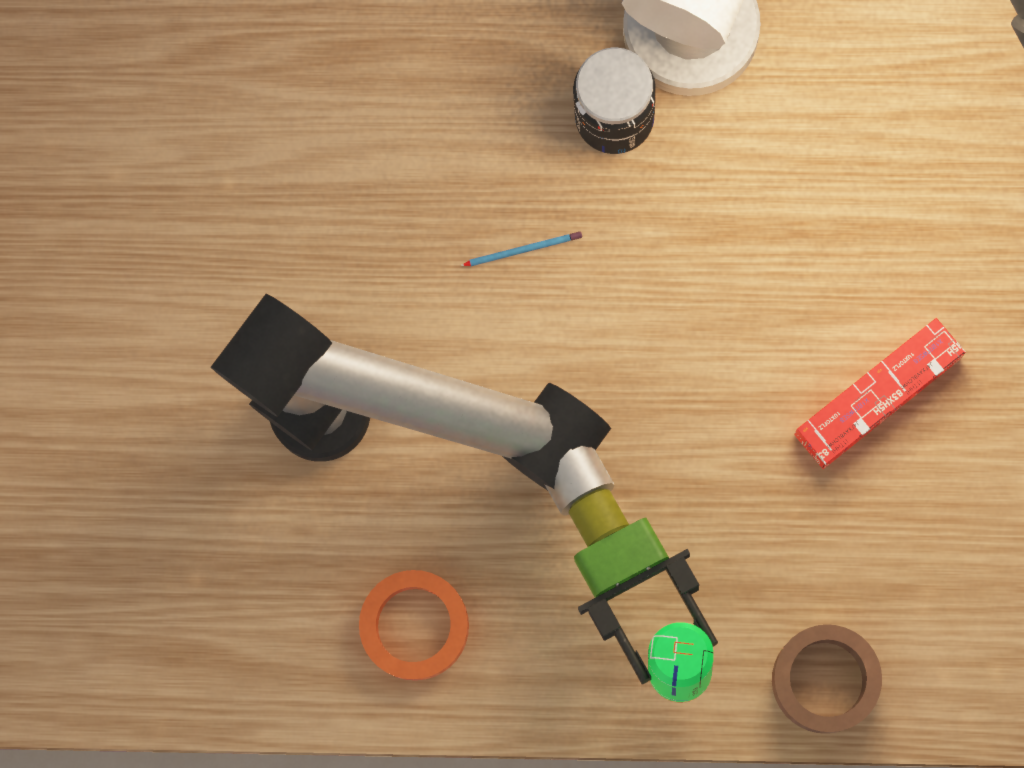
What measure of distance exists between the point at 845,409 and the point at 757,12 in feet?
1.411

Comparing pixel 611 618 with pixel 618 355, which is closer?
pixel 611 618

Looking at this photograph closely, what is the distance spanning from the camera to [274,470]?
2.525m

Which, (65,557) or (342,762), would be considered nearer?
(65,557)

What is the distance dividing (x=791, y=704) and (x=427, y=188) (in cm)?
65.7

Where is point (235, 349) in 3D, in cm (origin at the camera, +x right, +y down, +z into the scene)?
(-25.3, -3.2, 223.1)

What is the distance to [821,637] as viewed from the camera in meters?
2.422

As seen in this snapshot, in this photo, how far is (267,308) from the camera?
2.236 m

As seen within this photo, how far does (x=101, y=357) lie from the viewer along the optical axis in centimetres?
255.4

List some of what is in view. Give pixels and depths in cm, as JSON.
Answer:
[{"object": "box", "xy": [879, 393], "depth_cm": 247.0}]

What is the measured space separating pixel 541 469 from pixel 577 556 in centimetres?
9.2

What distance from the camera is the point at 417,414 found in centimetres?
231.9

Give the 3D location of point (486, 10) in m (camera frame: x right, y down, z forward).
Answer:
(-0.027, -0.398, 2.600)

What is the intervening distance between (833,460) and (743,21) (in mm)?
469

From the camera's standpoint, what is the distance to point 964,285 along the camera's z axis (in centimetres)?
252.5

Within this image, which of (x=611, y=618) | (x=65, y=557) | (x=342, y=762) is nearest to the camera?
(x=611, y=618)

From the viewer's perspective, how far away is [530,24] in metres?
2.595

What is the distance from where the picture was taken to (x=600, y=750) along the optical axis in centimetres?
246.0
